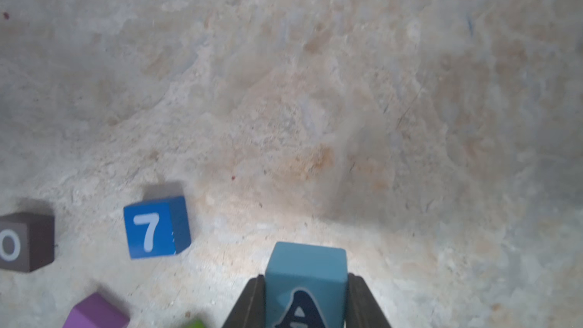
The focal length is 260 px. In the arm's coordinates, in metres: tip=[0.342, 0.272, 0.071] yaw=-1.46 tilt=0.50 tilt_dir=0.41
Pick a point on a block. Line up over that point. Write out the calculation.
Block: at (307, 299)
Spot straight below the gripper: (307, 286)
Offset right in the image ~ 0.002 m
Offset up in the image ~ 0.002 m
Image right, in the arm's axes = (cos(yaw), sin(yaw)) = (cos(-1.46), sin(-1.46)) = (0.111, -0.994)
Image up, in the arm's axes = (-sin(yaw), cos(yaw)) = (0.994, 0.111)
Move = offset right * image right + offset up * image up = 0.002 * (0.111, -0.994) + 0.002 * (0.994, 0.111) = (0.002, -0.002) m
Target = tip + move = (0.342, 0.272) + (0.002, -0.002) = (0.344, 0.270) m
Length of the move = sqrt(0.002**2 + (-0.002)**2) = 0.003 m
Lined up to begin with (within 0.02 m)? 0.003 < 0.02, so yes
